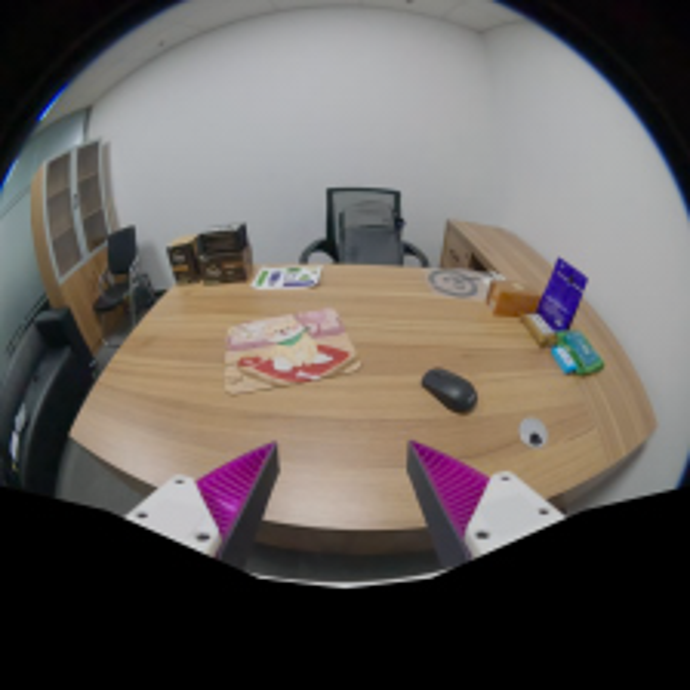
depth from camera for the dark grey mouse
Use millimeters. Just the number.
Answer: 426
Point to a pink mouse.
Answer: pink mouse not visible
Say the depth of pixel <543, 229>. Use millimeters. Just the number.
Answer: 1038
